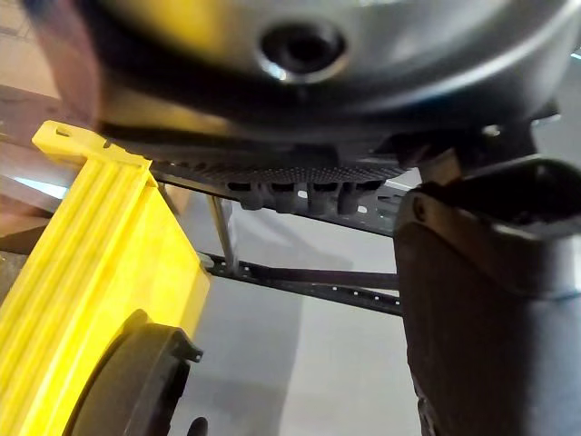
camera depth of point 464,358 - 2.5 inches
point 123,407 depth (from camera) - 8.2 inches
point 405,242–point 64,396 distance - 9.6 inches
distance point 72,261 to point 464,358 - 9.4 inches
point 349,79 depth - 1.9 inches
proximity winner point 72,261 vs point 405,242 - Point 405,242
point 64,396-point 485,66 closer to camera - Point 485,66
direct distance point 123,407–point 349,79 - 10.7 inches
